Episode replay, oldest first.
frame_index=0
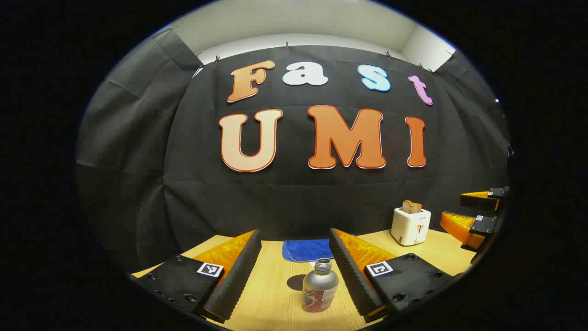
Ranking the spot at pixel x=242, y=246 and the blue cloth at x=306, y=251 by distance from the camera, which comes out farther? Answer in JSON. {"answer": "blue cloth at x=306, y=251"}
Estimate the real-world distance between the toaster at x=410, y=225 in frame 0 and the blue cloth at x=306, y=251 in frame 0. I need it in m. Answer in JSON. {"answer_m": 0.34}
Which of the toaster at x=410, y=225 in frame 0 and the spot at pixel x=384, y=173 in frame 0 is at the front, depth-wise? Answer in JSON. {"answer": "toaster at x=410, y=225 in frame 0"}
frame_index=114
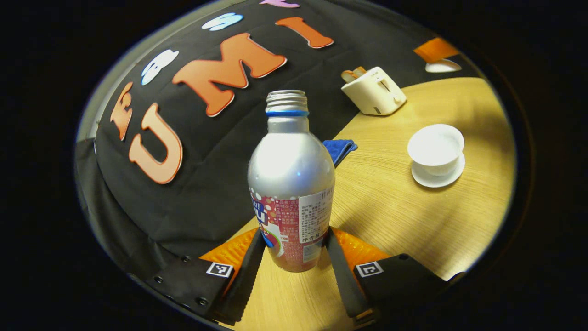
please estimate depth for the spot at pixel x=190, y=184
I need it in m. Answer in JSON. {"answer_m": 0.34}
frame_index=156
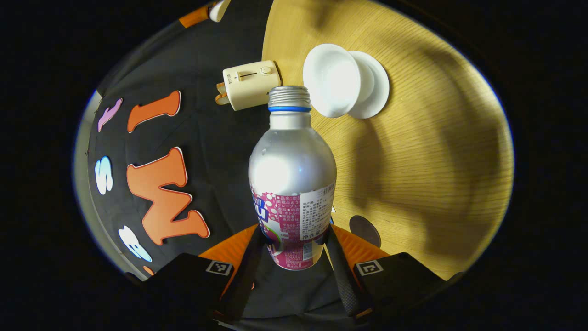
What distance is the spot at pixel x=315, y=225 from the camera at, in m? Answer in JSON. {"answer_m": 0.10}
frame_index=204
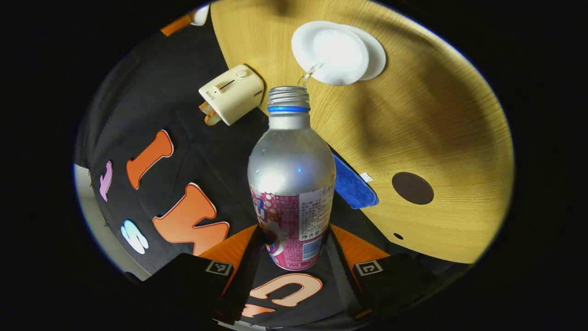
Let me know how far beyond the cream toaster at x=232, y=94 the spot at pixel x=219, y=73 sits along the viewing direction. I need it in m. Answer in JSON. {"answer_m": 0.17}
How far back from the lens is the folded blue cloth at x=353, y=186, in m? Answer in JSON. {"answer_m": 0.35}
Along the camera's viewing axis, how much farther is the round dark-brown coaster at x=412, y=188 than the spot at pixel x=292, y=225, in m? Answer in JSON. {"answer_m": 0.09}
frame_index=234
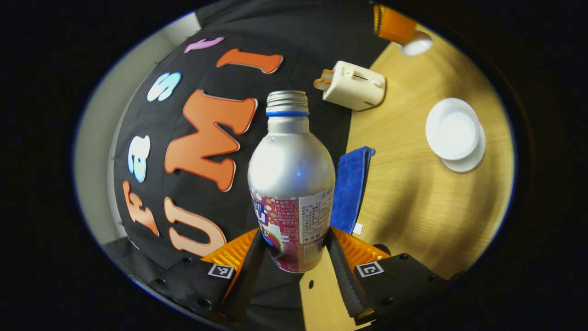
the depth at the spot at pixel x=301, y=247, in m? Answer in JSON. {"answer_m": 0.10}
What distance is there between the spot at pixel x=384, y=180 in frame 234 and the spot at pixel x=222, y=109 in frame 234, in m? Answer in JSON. {"answer_m": 0.43}
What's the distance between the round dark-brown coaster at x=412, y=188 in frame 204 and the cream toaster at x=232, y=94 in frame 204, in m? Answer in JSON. {"answer_m": 0.39}
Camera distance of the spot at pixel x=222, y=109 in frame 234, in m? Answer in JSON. {"answer_m": 0.34}
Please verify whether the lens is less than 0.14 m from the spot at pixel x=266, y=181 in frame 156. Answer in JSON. {"answer": true}
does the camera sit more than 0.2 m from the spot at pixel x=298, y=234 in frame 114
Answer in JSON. {"answer": false}
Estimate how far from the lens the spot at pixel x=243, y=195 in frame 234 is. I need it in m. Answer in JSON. {"answer_m": 0.35}
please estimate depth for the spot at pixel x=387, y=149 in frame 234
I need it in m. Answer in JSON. {"answer_m": 0.25}
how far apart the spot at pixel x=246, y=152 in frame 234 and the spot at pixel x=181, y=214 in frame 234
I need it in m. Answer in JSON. {"answer_m": 0.28}
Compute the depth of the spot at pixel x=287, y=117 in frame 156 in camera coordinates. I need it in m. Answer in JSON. {"answer_m": 0.08}
